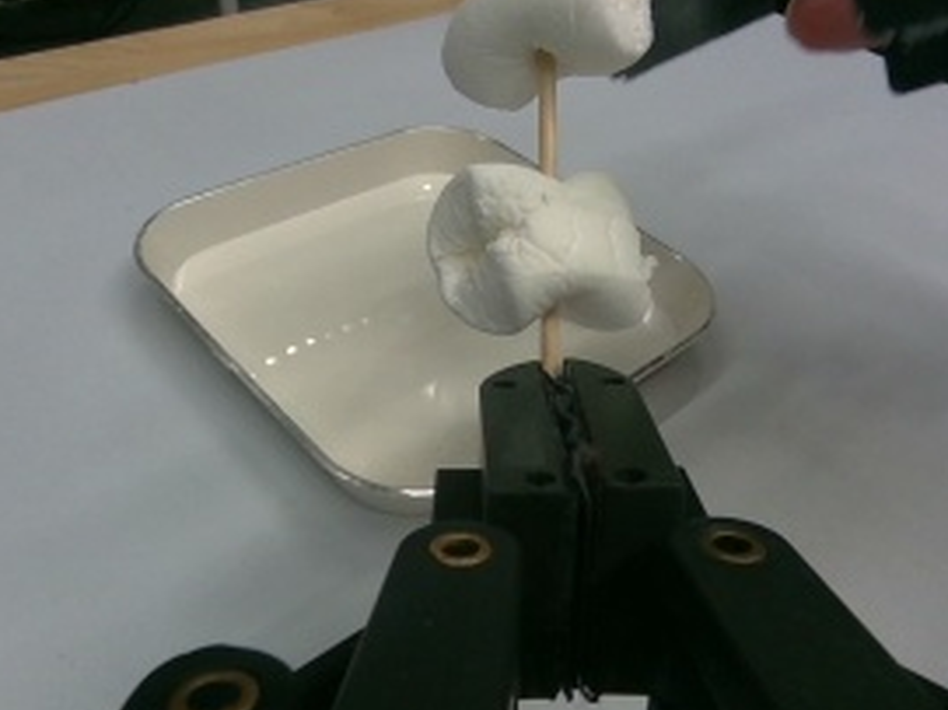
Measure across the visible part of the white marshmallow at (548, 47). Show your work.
Actual size ~ 4.5 cm
Endpoints: (446, 47), (648, 47)
Size in pixels = 648 - 446 = 202 px
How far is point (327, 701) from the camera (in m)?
0.063
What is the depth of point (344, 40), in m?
0.408
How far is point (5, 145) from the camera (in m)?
0.302
